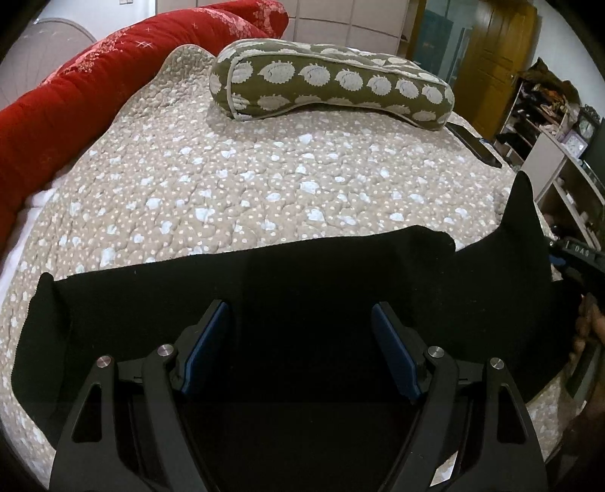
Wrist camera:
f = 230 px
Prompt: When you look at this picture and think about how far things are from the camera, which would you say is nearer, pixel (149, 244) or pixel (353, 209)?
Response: pixel (149, 244)

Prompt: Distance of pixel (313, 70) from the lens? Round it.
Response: 24 cm

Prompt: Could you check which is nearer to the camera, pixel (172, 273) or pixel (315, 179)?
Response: pixel (172, 273)

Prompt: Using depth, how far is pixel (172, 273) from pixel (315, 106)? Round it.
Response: 32 cm

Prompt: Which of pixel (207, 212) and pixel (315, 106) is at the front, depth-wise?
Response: pixel (207, 212)

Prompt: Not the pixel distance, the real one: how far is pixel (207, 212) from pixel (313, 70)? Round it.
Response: 23 cm

